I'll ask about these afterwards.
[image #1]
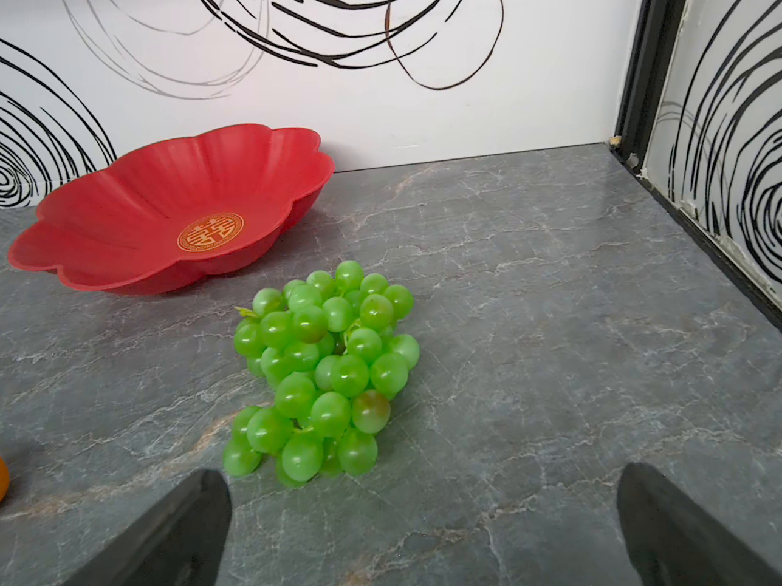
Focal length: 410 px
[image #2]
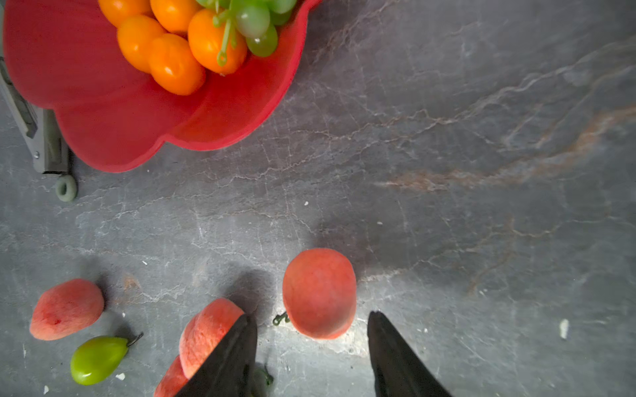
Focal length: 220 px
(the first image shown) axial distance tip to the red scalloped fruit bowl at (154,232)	30.3 cm
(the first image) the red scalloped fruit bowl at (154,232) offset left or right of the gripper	left 25.4 cm
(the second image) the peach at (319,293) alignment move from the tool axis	right 0.5 cm, then up 0.2 cm
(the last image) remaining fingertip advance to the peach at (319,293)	1.3 cm
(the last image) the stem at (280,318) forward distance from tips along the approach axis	4.0 cm
